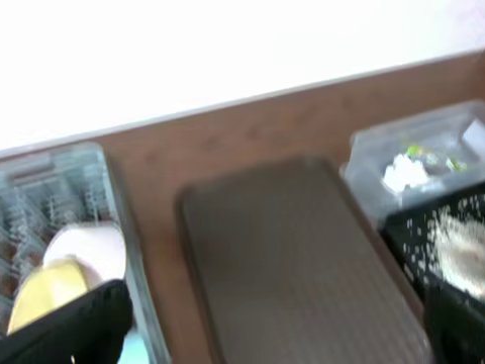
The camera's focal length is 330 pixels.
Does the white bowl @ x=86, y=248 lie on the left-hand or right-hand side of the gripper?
left
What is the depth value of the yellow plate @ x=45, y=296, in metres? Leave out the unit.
0.313
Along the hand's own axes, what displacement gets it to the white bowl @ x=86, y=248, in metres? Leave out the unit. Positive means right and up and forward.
[-0.217, -0.161, 0.233]
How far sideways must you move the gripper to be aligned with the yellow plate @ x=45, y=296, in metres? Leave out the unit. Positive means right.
-0.220
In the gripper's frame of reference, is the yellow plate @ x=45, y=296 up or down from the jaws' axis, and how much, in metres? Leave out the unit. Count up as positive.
-0.164
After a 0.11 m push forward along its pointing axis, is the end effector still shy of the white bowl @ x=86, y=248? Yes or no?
yes
